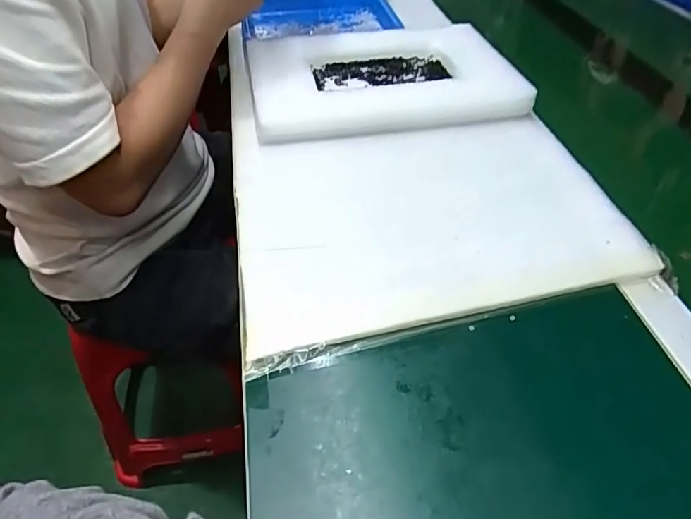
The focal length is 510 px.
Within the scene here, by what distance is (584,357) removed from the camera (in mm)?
368

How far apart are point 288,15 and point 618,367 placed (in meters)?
0.632

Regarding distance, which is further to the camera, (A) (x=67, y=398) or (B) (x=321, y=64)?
(A) (x=67, y=398)

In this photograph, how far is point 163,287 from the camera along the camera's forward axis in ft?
2.093

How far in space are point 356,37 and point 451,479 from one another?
522 millimetres

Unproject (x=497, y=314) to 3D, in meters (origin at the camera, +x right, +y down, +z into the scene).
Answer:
(0.115, 0.042, 0.387)

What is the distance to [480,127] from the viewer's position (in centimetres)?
54.4

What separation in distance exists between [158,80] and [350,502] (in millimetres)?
473

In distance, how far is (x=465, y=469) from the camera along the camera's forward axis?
307 millimetres

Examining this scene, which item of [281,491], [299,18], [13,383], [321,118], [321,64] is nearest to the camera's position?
[281,491]

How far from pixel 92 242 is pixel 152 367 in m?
0.674

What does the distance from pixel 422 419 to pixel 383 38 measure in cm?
47.2

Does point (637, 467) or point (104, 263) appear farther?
point (104, 263)

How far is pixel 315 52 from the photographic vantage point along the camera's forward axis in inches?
24.29

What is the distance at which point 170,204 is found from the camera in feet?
2.108

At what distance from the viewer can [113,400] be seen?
85.1cm

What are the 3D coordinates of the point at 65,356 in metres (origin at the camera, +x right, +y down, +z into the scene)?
(-0.722, 0.250, 1.319)

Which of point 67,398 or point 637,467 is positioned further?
point 67,398

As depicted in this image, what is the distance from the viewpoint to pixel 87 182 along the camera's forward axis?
47.5 cm

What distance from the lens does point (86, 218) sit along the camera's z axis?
23.13 inches

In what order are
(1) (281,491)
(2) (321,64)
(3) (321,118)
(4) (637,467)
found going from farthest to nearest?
(2) (321,64) > (3) (321,118) > (4) (637,467) > (1) (281,491)

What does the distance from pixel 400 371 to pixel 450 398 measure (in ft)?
0.125

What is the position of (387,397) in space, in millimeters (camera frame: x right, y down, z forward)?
(28, 92, 340)
